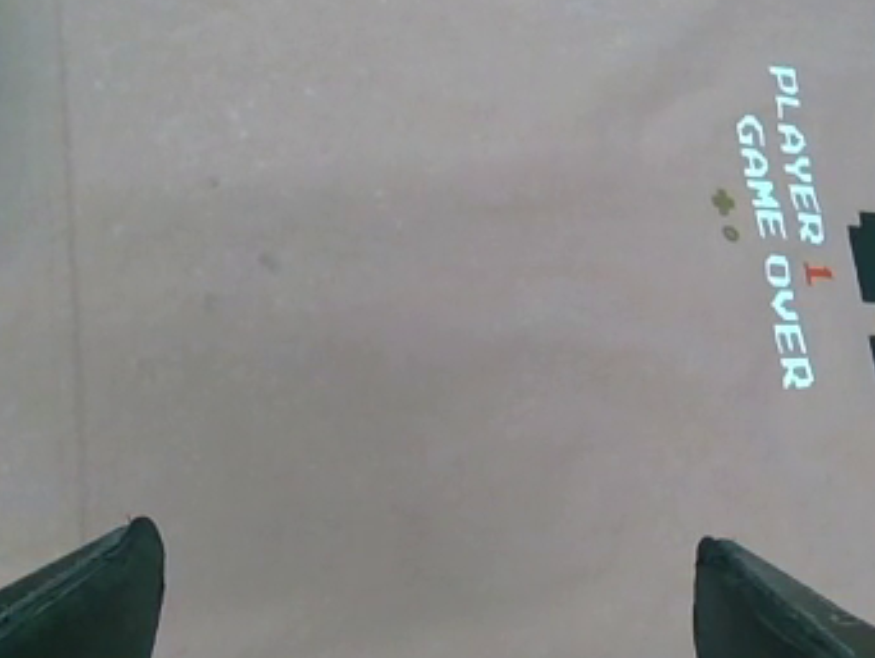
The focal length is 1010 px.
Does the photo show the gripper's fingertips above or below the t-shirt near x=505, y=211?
Below
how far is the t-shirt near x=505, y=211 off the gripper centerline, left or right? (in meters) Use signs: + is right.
+0.018
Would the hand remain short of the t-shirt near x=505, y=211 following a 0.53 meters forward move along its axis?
No
